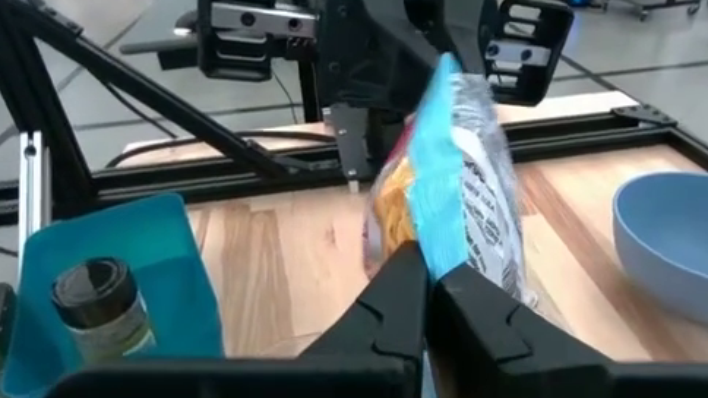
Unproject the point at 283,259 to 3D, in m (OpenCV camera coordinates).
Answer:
(-0.068, 0.058, 0.469)

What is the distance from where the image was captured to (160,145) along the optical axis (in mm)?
681

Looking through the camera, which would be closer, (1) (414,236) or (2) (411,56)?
(1) (414,236)

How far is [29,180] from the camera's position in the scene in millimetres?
484

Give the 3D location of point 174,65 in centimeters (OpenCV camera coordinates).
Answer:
(-35.7, -26.8, 96.3)

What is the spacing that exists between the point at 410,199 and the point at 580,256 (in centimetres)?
39.7

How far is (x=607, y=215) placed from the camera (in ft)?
1.596

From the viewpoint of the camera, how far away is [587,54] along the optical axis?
351.4cm

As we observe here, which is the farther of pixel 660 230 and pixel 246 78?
pixel 660 230

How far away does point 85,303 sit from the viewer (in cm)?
29.2

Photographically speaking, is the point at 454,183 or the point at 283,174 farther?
the point at 283,174

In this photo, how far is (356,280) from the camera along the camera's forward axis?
1.439ft

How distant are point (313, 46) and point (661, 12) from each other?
17.821 ft

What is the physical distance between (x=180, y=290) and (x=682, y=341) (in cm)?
41.9

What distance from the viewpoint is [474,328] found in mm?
66

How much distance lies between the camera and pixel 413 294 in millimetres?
77

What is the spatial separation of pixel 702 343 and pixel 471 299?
380 millimetres

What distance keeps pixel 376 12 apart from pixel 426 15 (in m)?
0.037

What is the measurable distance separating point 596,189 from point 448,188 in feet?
1.627

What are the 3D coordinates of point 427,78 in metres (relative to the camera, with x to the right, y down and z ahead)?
(0.027, -0.043, 0.169)

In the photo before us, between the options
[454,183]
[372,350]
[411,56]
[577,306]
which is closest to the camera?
[372,350]

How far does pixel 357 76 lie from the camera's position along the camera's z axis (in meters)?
0.208

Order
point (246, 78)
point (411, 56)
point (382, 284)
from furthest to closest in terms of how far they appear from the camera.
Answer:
point (246, 78) → point (411, 56) → point (382, 284)
